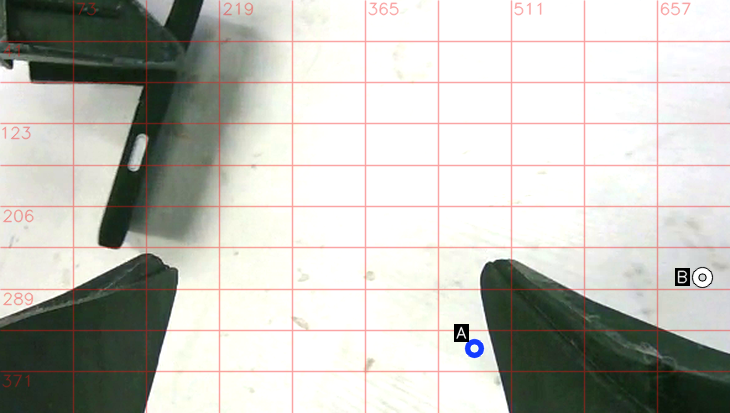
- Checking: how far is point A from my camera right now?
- 249 millimetres
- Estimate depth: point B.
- 224 millimetres
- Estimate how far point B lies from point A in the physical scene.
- 97 millimetres
